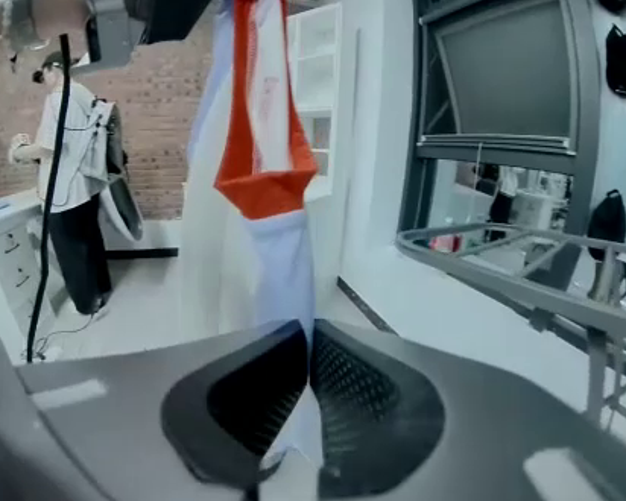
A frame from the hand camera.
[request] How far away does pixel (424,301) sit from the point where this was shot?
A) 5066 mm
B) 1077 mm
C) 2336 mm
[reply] B)
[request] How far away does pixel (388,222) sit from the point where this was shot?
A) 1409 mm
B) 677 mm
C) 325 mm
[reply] A)
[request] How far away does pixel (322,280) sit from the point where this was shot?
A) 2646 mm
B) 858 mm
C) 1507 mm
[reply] C)
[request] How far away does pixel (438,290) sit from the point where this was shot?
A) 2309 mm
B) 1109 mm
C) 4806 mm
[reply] B)
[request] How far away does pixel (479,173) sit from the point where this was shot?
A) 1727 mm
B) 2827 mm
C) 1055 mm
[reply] C)
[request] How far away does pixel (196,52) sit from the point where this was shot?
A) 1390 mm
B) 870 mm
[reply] A)
